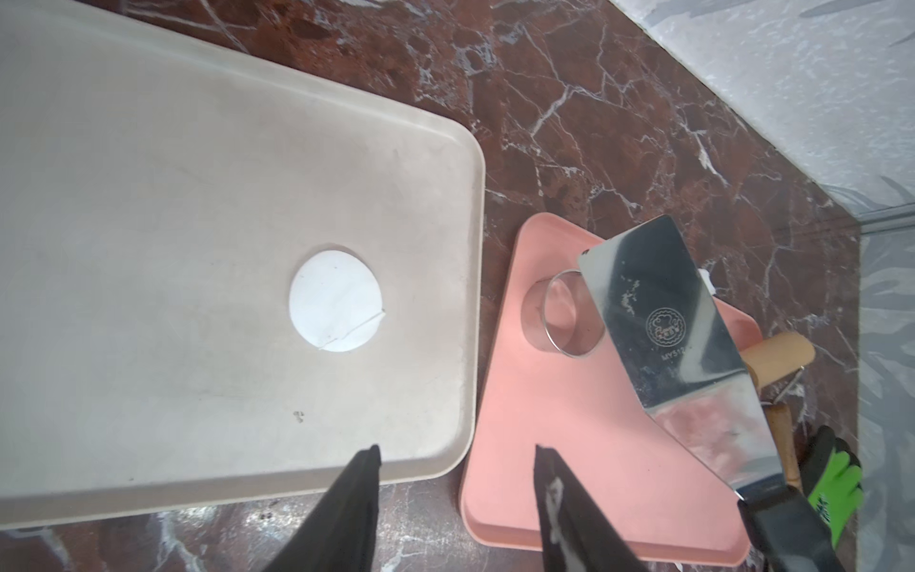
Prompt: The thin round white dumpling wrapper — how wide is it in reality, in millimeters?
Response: About 67 mm, judging by the image.

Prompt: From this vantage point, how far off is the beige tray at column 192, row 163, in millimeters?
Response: About 209 mm from the camera.

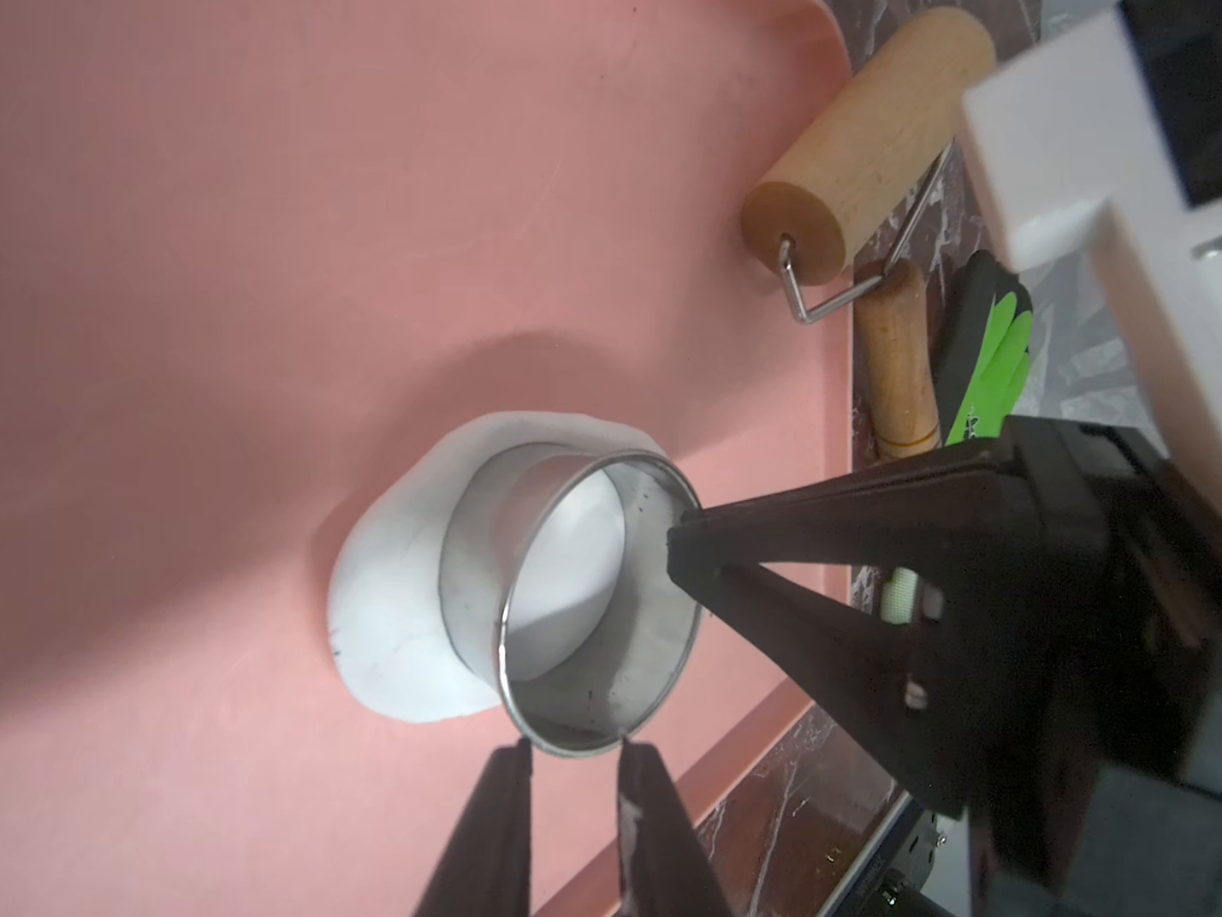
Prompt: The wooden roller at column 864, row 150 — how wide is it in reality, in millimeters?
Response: About 37 mm, judging by the image.

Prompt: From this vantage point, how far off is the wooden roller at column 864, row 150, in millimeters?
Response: About 182 mm from the camera.

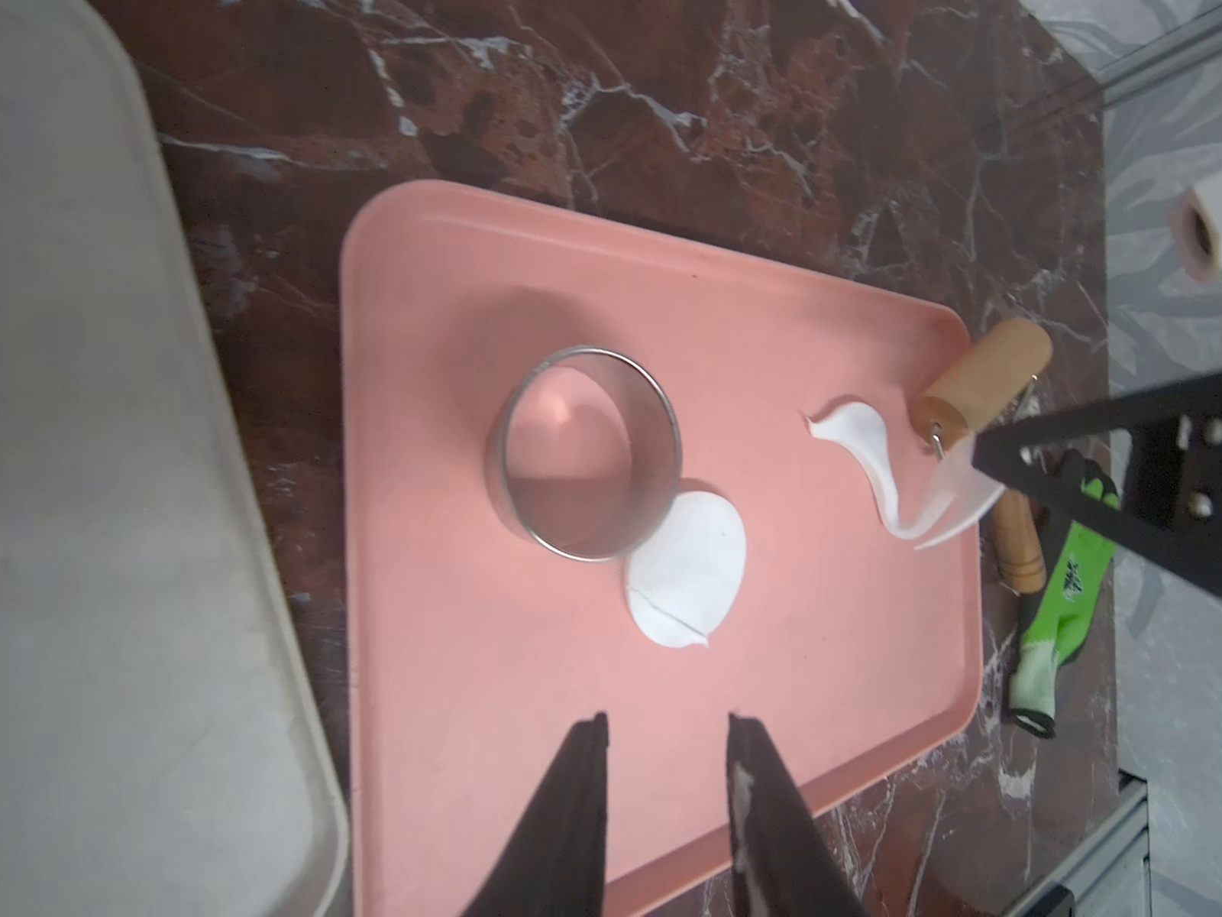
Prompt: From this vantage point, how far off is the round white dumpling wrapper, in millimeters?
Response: About 235 mm from the camera.

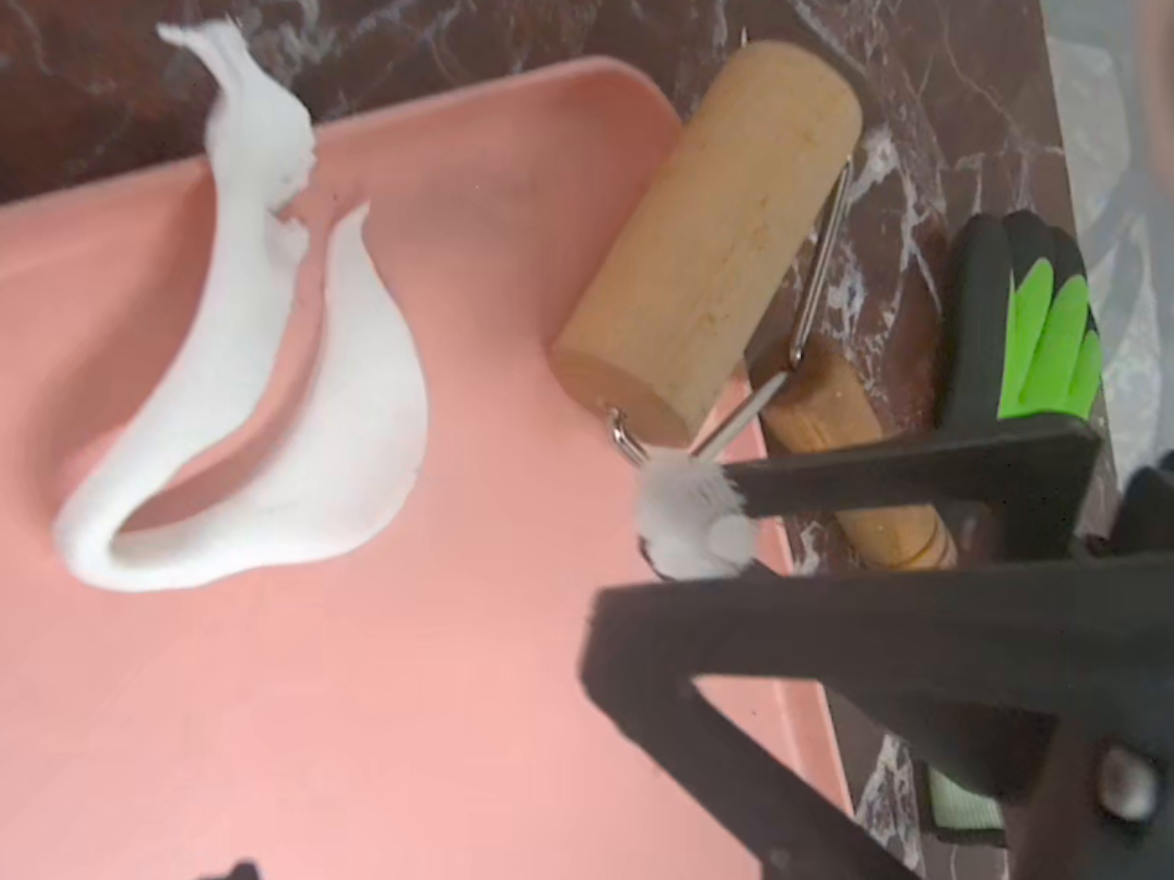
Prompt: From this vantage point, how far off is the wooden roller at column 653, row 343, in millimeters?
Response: About 225 mm from the camera.

